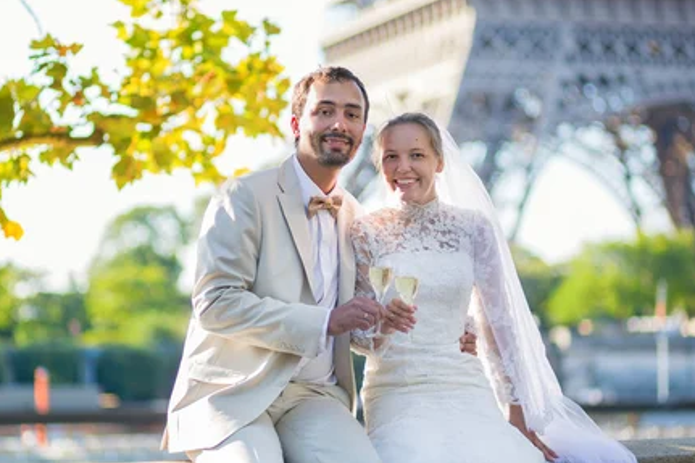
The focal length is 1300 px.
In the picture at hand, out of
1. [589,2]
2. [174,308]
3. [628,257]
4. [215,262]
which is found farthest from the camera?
[174,308]

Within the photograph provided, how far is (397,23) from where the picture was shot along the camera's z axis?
3597cm

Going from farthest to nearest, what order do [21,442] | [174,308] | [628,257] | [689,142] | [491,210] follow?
[174,308] → [628,257] → [689,142] → [21,442] → [491,210]

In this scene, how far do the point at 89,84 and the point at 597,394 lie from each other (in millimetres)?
41924

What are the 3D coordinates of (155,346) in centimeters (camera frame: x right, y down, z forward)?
(-792, 473, 5344)

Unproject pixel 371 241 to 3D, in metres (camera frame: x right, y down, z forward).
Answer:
(0.09, 0.04, 5.00)

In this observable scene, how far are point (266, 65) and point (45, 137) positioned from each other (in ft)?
4.64

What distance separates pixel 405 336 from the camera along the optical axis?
16.1 feet

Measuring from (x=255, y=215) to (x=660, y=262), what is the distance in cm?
4740

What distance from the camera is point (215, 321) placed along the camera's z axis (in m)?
4.40

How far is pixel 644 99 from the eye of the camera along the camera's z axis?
3403 centimetres

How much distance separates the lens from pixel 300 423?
4.45 metres

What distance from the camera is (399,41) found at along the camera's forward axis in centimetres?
3576

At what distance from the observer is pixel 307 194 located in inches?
188

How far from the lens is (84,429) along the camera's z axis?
33.8 m

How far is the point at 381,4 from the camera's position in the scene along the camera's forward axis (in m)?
37.1

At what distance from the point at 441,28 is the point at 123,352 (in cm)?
2019

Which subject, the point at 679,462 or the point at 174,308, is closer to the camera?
the point at 679,462

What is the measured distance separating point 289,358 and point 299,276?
31 centimetres

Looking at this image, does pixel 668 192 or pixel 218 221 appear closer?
pixel 218 221

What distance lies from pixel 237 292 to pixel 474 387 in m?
1.05

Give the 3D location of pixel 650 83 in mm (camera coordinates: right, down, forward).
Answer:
(8000, -3917, 34506)

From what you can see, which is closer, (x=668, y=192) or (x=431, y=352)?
(x=431, y=352)
